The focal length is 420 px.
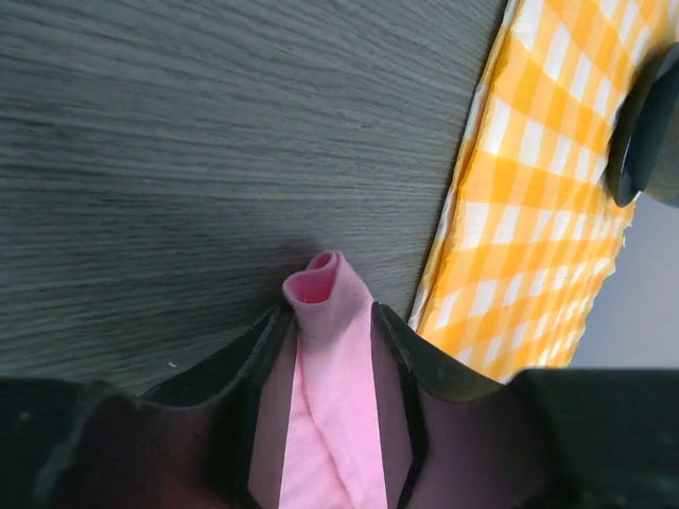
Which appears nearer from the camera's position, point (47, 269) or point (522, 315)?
point (47, 269)

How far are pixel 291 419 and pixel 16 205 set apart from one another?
0.383ft

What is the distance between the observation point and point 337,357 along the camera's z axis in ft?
0.508

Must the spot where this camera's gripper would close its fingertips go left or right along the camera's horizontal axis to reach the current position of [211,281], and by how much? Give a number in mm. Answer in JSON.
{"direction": "left", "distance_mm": 36}

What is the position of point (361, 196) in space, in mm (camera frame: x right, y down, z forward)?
(8, -23, 161)

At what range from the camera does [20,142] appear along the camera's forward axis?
83 millimetres

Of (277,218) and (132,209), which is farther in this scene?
(277,218)

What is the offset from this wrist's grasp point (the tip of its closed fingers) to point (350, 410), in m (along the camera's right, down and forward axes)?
(0.008, 0.048, 0.030)

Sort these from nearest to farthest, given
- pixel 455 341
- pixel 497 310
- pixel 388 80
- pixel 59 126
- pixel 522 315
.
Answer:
pixel 59 126 < pixel 388 80 < pixel 455 341 < pixel 497 310 < pixel 522 315

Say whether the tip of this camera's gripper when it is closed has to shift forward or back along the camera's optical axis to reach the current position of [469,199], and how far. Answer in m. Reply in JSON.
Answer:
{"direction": "forward", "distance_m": 0.059}

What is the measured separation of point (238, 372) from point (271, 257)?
0.207ft

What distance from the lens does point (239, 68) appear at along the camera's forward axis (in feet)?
0.361

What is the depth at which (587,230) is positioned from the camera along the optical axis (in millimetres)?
389

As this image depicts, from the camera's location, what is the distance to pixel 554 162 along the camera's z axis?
27.7 cm

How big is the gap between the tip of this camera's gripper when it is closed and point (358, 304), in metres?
0.011

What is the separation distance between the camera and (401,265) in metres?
0.197

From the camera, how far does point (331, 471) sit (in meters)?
0.199

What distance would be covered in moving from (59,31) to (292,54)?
0.191 ft

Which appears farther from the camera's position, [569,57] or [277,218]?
[569,57]

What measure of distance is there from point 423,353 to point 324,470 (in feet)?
0.436

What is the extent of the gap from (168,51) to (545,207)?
0.880ft

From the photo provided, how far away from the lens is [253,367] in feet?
0.272

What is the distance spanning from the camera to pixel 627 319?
0.561 meters

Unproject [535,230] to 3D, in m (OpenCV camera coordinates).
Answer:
(0.138, -0.019, 0.293)

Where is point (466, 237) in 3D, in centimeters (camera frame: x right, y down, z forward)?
(6.6, -1.0, 21.7)

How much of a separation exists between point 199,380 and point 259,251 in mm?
64

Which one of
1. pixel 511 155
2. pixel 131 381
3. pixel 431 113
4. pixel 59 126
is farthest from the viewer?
pixel 511 155
